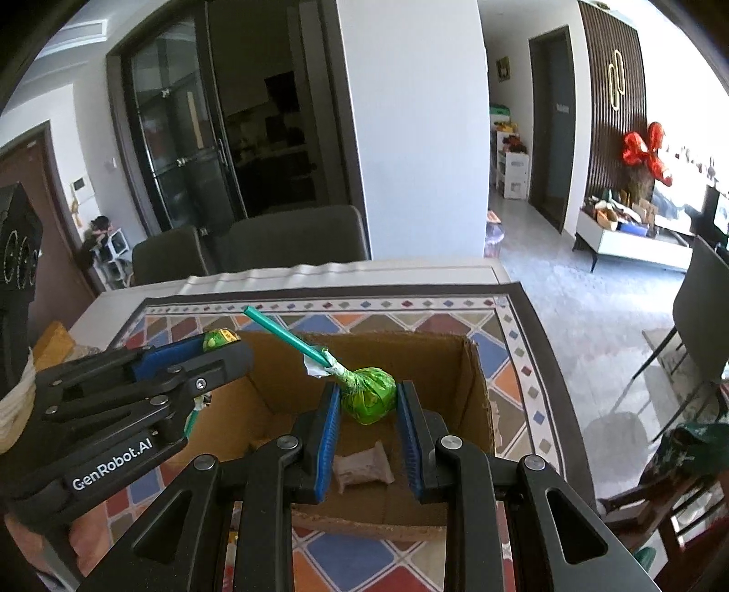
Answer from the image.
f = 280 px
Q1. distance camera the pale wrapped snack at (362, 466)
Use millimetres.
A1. 254 millimetres

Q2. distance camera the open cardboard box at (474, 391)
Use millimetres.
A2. 195 millimetres

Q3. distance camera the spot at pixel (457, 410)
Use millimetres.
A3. 249 millimetres

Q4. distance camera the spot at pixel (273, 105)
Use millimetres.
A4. 2564 millimetres

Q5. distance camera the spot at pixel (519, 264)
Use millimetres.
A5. 1846 millimetres

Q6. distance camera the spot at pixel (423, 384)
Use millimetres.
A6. 252 millimetres

